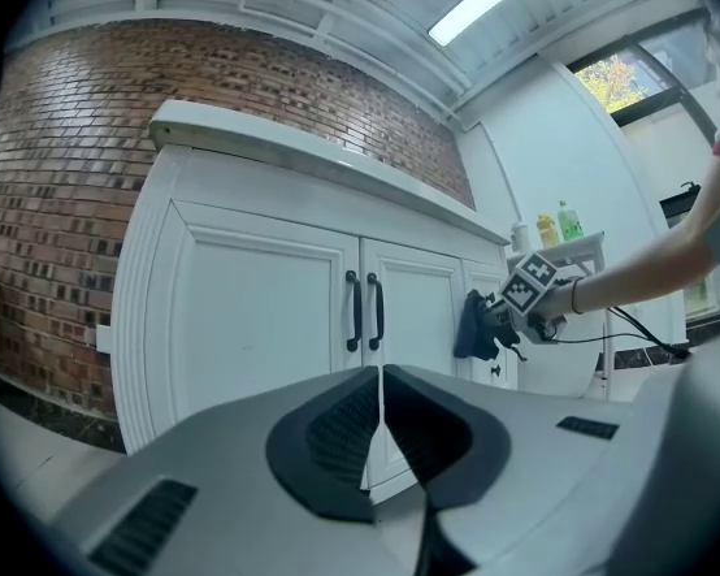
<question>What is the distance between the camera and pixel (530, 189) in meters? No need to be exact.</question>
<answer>approximately 1.23 m</answer>
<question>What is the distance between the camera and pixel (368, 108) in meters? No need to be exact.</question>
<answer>approximately 1.11 m</answer>
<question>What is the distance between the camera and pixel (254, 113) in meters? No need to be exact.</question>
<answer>approximately 0.70 m</answer>
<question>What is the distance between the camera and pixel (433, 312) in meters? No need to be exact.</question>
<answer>approximately 0.40 m</answer>
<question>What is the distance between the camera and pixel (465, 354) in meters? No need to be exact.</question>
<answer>approximately 0.41 m</answer>
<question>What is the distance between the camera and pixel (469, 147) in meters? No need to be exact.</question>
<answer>approximately 1.65 m</answer>
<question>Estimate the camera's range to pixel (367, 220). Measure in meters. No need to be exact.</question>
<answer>approximately 0.35 m</answer>
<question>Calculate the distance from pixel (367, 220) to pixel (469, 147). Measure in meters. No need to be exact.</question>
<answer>approximately 2.27 m</answer>
